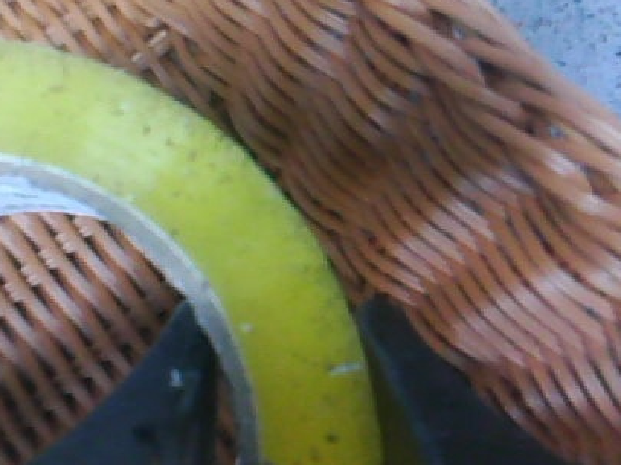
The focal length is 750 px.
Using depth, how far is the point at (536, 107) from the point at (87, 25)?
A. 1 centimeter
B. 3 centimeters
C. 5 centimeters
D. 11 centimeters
D
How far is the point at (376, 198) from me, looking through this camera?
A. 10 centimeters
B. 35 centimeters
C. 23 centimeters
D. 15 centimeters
D
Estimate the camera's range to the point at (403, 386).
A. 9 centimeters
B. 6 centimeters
A
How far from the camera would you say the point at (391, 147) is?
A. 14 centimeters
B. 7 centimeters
A
